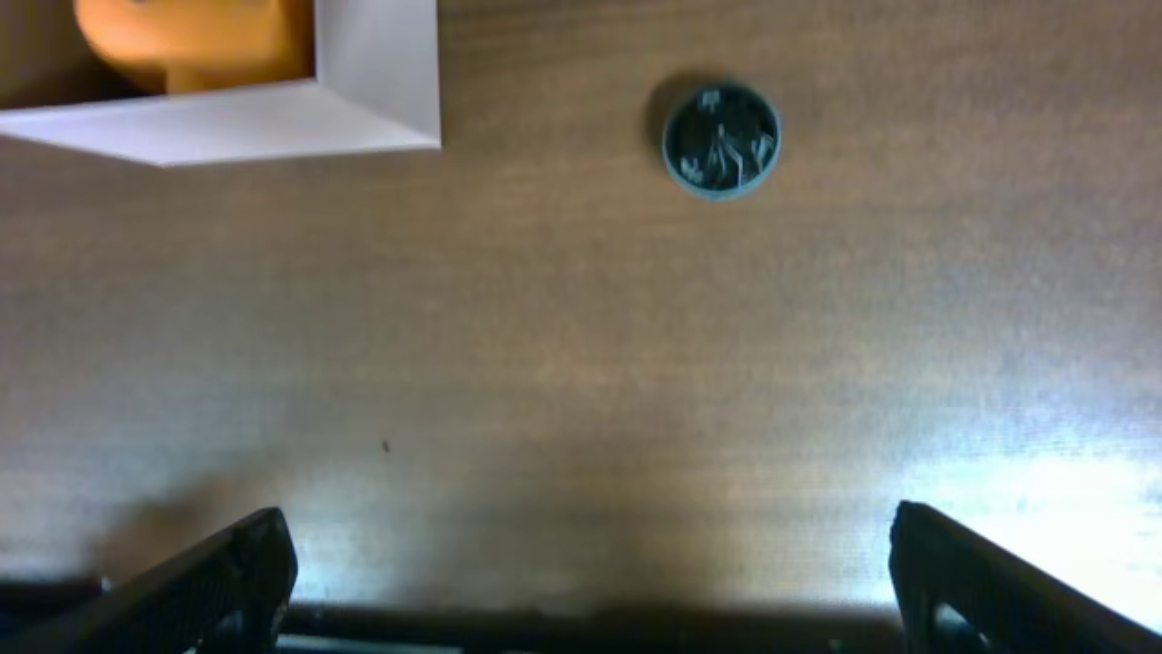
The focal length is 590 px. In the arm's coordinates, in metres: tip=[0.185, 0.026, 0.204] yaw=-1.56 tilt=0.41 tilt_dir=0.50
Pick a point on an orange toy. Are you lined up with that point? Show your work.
Orange toy: pixel (187, 46)
Going straight down, the gripper lands at: (661, 365)
Offset right in the picture ≈ -0.216 m
Offset up in the picture ≈ 0.151 m
Picture right, in the arm's axes = (cos(yaw), sin(yaw)) = (cos(-1.56), sin(-1.56)) = (0.011, -1.000)
Picture up, in the arm's axes = (-sin(yaw), cos(yaw)) = (1.000, 0.011)
Move = offset right · picture right + offset up · picture up = -0.216 · (0.011, -1.000) + 0.151 · (1.000, 0.011) = (0.149, 0.218) m
Target = tip + move = (0.185, 0.026) + (0.149, 0.218) = (0.334, 0.244) m
Length of the move = √(0.149² + 0.218²) = 0.264 m
Lined up (within 0.02 m)? 0.264 ≥ 0.02, so no
